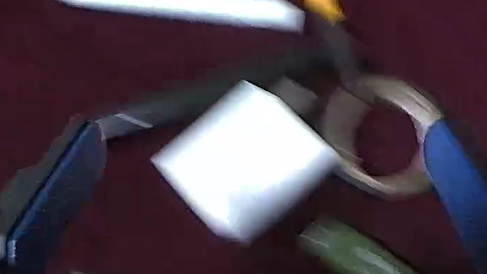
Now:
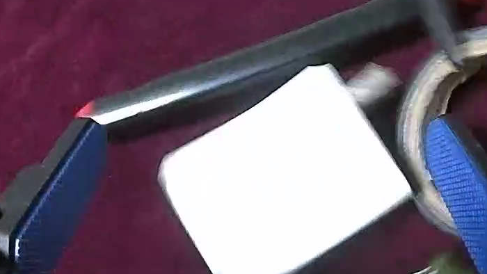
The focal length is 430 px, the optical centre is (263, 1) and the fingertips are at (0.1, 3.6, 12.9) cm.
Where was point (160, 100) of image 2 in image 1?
[140, 115]
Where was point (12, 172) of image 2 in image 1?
[7, 176]
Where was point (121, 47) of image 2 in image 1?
[101, 82]
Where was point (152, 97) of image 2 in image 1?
[134, 113]
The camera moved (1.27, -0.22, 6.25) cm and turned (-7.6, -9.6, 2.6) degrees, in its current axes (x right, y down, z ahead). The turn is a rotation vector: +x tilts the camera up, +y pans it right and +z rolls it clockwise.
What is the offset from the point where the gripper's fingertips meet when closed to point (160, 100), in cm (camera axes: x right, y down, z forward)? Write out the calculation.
In image 1: (140, 115)
Lens distortion: small
With the camera's turn undone = (140, 115) rotated by (7.6, 9.6, -2.6) degrees = (221, 57)
Disparity in x = 221 - 160 = 61 px
Pixels from centre = 221 - 263 = -42 px
Depth = (focal length × move right - pixels from centre × move ahead) / disparity = (430 × 1.27 - (-42) × 6.25) / 61 = (546.1 - (-262.5)) / 61 = 808.6 / 61 = 13.3 cm
Right of the camera ≈ -3.3 cm
Down from the camera ≈ 3.2 cm
From the fingertips = (right, down, depth) - fingertips = (-3.3, 3.2, 13.3) - (0.1, 3.6, 12.9) = (-3.4, -0.4, 0.4) cm
Would closing now pinch that exact spot? maybe
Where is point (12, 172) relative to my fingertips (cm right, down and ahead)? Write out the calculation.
In image 1: (7, 176)
Lens distortion: significant, but it mostly cancels in the depth
With the camera's turn undone = (7, 176) rotated by (7.6, 9.6, -2.6) degrees = (111, 111)
Disparity in x = 111 - 12 = 99 px
Pixels from centre = 111 - 263 = -152 px
Depth = (focal length × move right - pixels from centre × move ahead) / disparity = (430 × 1.27 - (-152) × 6.25) / 99 = (546.1 - (-950)) / 99 = 1496.1 / 99 = 15.1 cm
Right of the camera ≈ -10.7 cm
Down from the camera ≈ 7.4 cm
From the fingertips = (right, down, depth) - fingertips = (-10.7, 7.4, 15.1) - (0.1, 3.6, 12.9) = (-10.8, 3.8, 2.2) cm
Would closing now pinch that exact spot? no
